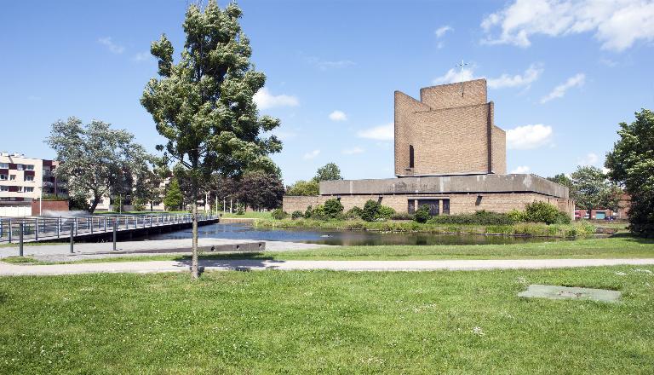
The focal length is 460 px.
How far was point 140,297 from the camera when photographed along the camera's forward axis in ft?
31.8

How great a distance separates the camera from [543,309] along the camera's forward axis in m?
8.70

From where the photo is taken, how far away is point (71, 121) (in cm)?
6381

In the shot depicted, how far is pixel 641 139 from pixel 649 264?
14.5 metres

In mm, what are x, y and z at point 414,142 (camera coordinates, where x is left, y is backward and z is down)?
(-12137, -63938, -6217)

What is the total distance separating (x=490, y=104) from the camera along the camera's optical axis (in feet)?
191

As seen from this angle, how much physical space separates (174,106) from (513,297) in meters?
9.31

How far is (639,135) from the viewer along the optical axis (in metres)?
26.9

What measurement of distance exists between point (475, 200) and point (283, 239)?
87.2 feet

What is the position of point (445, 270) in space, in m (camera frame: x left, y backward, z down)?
(-3.64, -14.08, 2.54)

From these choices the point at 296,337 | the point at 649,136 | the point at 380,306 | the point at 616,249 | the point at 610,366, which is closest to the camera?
the point at 610,366

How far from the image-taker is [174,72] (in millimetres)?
12414

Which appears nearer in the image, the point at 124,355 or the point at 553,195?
the point at 124,355

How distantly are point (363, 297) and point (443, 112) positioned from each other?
56.0 metres

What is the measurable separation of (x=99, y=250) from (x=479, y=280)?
16411mm

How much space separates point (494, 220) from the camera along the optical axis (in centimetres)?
4966

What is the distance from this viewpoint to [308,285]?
11125 mm

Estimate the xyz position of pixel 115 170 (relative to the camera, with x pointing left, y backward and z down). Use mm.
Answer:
(30432, -66125, -2388)

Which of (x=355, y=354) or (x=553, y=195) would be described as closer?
(x=355, y=354)

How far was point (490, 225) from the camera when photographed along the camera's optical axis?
1903 inches

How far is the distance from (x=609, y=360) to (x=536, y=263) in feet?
33.5

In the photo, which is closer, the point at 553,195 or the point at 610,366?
the point at 610,366

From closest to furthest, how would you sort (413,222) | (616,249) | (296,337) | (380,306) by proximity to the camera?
(296,337)
(380,306)
(616,249)
(413,222)
